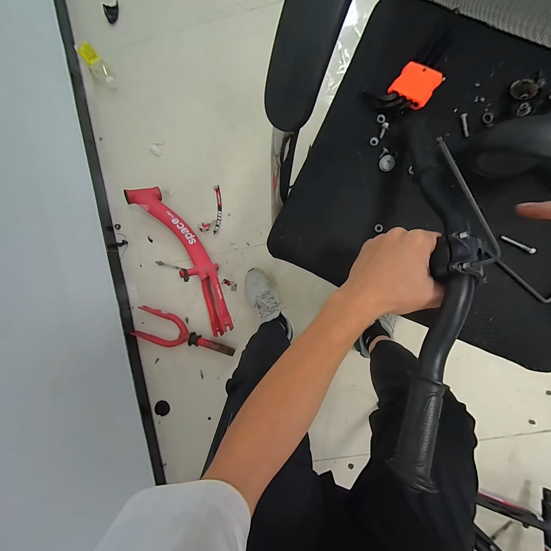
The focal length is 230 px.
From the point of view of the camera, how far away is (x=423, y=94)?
0.316 m

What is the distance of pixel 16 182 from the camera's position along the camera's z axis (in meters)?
0.464

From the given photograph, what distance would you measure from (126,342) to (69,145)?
0.644 metres

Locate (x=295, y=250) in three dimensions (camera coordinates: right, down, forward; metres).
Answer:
(0.032, -0.039, 0.358)

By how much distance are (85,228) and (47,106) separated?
0.343m

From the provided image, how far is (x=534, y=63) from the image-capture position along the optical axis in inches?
13.07

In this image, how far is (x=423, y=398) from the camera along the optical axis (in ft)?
0.682

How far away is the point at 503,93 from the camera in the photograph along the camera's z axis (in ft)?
1.093

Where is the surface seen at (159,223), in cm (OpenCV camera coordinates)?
(-41.5, -18.7, 82.9)

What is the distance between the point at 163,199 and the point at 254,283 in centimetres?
44.0

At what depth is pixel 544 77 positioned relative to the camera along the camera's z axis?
322 millimetres

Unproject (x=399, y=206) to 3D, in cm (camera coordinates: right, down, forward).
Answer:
(18.4, -10.3, 34.5)

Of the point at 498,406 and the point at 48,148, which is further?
the point at 498,406

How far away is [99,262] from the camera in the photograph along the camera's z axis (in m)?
0.702

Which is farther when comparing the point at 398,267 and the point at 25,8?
the point at 25,8

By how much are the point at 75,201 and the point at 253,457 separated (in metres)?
0.825

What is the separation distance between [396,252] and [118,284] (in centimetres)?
90.7

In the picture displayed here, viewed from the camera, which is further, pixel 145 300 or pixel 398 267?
pixel 145 300

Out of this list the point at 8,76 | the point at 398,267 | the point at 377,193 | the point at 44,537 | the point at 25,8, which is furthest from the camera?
the point at 25,8

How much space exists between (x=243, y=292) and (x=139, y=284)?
0.386m

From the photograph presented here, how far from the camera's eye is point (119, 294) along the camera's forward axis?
0.817m

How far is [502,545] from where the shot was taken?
786mm

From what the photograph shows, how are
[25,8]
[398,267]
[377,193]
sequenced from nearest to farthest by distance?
[398,267] → [377,193] → [25,8]
